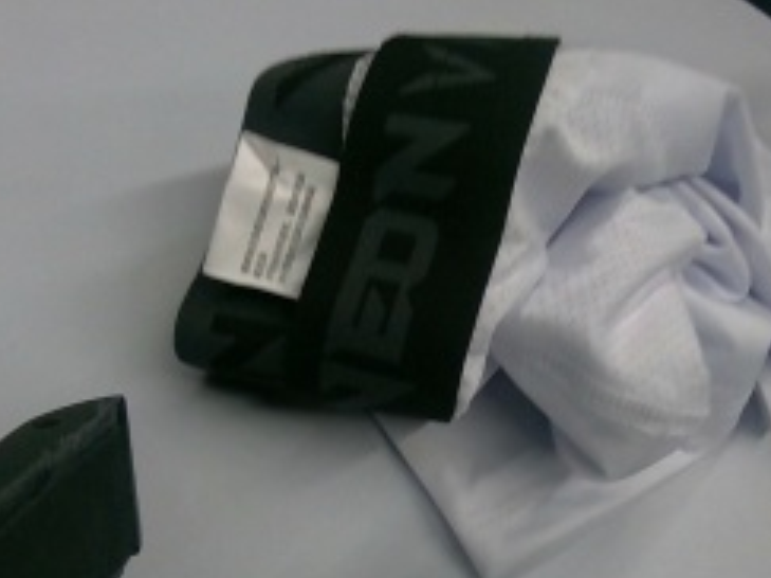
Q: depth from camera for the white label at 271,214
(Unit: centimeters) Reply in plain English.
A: Looking through the camera, the white label at 271,214 is about 14.3 centimeters away.
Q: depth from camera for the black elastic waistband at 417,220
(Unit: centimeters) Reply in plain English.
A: Looking through the camera, the black elastic waistband at 417,220 is about 13.8 centimeters away.
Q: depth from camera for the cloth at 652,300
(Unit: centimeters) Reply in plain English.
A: Looking through the camera, the cloth at 652,300 is about 14.9 centimeters away.
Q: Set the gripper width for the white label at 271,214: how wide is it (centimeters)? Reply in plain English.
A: To grasp the white label at 271,214, the gripper must open about 2.0 centimeters.
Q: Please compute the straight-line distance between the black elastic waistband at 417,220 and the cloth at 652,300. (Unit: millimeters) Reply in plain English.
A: The straight-line distance between the black elastic waistband at 417,220 and the cloth at 652,300 is 54 millimeters.
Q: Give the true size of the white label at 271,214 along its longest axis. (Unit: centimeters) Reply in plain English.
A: The real-world length of the white label at 271,214 comes to approximately 3.0 centimeters.
